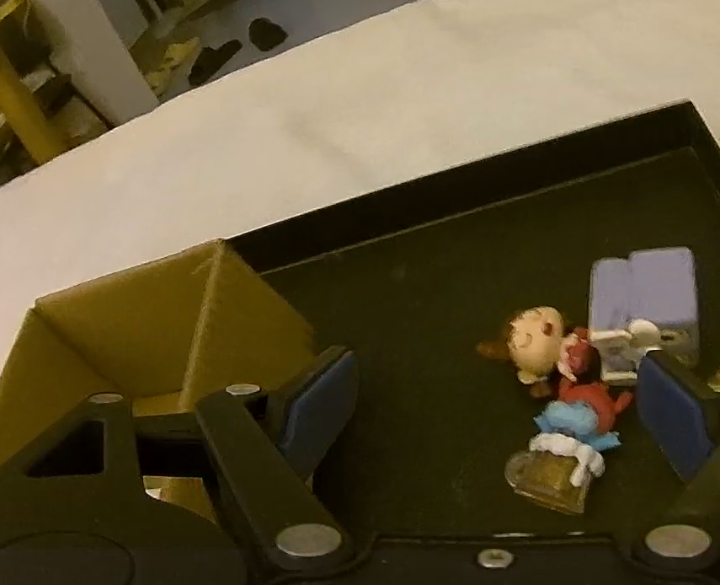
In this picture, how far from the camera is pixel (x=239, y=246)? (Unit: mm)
That's 405 mm.
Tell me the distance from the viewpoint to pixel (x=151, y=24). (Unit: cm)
It's 301.8 cm away.
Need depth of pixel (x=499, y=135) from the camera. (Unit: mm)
About 413 mm from the camera.
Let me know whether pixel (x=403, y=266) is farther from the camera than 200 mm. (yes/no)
yes
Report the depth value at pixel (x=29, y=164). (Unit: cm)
About 149.0 cm from the camera.
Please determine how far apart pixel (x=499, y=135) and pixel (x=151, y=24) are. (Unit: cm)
About 315.8 cm apart.
